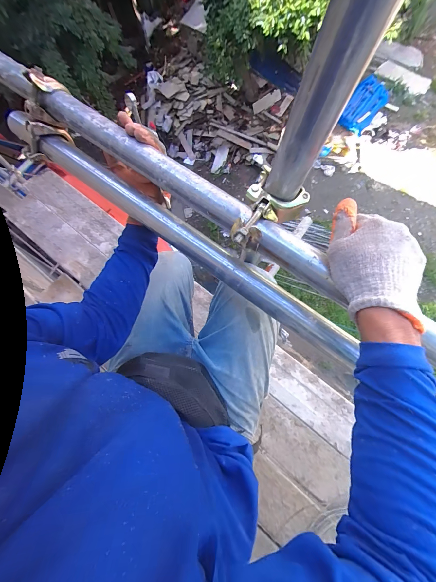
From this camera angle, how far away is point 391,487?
200mm

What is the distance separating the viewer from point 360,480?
0.221 meters

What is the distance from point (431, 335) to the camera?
0.297 meters

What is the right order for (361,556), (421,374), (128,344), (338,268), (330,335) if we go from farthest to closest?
(128,344)
(330,335)
(338,268)
(421,374)
(361,556)

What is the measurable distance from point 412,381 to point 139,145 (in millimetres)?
465

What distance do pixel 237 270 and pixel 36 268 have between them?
923mm

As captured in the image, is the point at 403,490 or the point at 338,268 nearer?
the point at 403,490

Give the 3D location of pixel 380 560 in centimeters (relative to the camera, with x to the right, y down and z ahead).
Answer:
(11.6, 19.2, 17.7)

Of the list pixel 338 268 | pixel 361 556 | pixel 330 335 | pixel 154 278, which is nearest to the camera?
pixel 361 556

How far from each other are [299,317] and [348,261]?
0.377 ft

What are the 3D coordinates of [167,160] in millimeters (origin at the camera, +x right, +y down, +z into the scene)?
(-78, -200, 380)

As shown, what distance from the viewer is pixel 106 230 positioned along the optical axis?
107.4cm

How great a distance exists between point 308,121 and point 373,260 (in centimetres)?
16.1

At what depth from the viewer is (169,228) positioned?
418 mm

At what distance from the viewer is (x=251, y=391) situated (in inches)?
19.09

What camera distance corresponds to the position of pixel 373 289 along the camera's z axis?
0.266 m

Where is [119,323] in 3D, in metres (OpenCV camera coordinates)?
(-0.180, 0.060, 0.454)

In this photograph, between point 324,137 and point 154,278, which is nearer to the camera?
point 324,137

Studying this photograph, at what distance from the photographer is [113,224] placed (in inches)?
42.92

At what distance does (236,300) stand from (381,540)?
1.264ft

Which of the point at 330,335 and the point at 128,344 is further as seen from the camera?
the point at 128,344

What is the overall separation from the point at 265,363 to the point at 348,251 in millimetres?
301

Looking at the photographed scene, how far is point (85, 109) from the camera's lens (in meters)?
0.408
